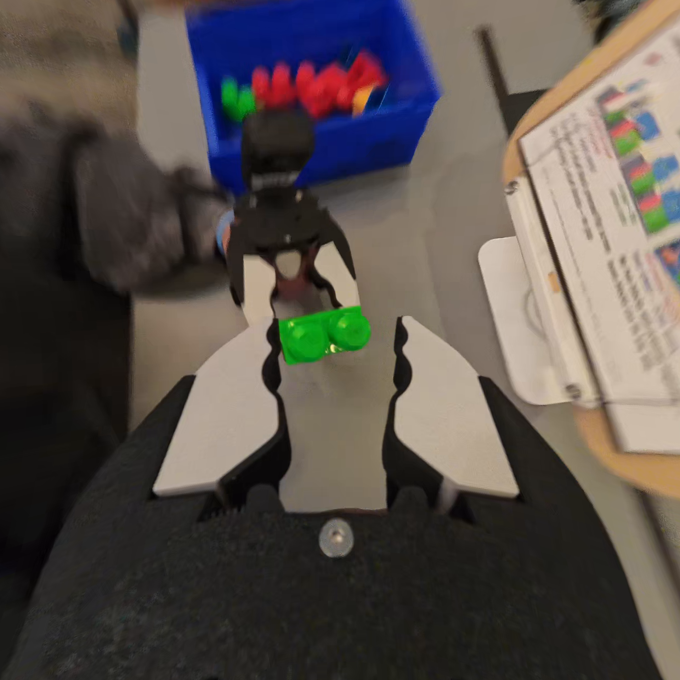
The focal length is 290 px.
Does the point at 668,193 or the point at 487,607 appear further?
the point at 668,193

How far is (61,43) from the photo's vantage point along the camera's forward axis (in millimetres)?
1494

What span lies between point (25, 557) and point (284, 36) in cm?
75.7

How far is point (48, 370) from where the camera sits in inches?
13.72

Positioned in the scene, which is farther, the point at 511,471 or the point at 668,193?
the point at 668,193

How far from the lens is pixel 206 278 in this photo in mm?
406

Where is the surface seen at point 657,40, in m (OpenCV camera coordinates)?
(0.221, -0.208, 0.198)

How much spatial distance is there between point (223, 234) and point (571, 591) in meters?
0.364

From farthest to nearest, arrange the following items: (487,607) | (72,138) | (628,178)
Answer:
(72,138), (628,178), (487,607)

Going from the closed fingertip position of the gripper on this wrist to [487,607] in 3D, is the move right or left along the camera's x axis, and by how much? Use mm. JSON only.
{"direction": "right", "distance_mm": 22}

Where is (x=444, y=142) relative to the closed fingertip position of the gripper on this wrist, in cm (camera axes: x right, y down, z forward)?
(16.2, -29.4, 29.6)

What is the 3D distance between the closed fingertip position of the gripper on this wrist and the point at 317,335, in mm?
47

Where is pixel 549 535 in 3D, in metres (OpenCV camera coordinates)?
(0.039, 0.037, 0.053)

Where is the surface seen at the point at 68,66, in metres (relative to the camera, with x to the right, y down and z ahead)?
(-1.389, -1.401, 1.459)

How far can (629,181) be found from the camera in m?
0.209

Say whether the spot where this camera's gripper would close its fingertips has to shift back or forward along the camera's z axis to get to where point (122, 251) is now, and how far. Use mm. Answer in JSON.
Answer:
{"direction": "forward", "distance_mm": 223}

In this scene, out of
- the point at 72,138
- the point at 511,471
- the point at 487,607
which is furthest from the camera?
the point at 72,138

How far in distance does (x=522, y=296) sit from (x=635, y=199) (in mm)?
179

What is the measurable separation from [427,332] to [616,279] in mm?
205

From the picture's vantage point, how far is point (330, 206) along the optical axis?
16.66 inches

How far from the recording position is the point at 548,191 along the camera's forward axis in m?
0.252

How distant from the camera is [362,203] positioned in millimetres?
422

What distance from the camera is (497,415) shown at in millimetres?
77

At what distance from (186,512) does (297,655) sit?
1.25 inches

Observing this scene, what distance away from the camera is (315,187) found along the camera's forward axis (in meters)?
0.430

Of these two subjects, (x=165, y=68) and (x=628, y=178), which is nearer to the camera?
(x=628, y=178)

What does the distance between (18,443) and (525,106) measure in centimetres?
81.9
